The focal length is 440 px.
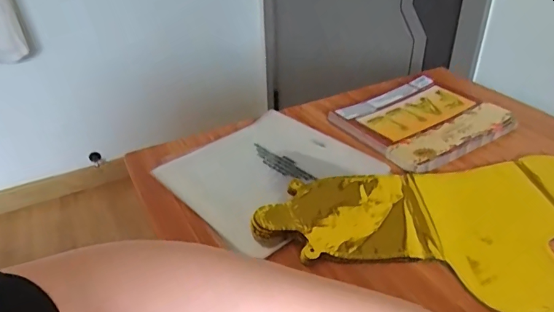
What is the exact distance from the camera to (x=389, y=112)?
0.618 meters

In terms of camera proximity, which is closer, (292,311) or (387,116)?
(292,311)

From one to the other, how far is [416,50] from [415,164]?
1.949 feet

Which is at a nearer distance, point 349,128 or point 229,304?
point 229,304

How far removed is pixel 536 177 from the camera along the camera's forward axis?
0.491 metres

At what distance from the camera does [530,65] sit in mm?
881

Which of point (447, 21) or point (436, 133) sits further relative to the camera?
point (447, 21)

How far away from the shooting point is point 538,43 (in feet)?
2.810

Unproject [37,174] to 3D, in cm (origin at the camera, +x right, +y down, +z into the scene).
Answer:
(-93.5, 7.1, 171.7)

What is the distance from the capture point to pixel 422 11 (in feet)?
3.212

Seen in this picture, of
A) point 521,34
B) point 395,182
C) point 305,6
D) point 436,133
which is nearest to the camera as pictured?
point 395,182

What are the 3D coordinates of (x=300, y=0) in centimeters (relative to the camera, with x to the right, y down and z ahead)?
(8.5, -57.5, 162.4)

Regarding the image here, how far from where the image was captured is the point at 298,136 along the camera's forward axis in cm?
57.2

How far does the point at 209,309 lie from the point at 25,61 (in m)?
1.473

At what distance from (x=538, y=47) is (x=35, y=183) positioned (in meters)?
1.698

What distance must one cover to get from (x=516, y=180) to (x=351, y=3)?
0.762 m

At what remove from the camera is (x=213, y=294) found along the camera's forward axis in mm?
289

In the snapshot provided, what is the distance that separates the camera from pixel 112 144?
71.86 inches

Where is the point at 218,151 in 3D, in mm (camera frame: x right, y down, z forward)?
(-73, -6, 544)

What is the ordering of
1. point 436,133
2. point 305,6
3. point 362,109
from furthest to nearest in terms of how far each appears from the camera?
1. point 305,6
2. point 362,109
3. point 436,133

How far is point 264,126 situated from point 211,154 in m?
0.083

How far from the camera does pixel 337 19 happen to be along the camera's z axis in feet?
3.798

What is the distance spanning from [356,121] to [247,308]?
1.206ft
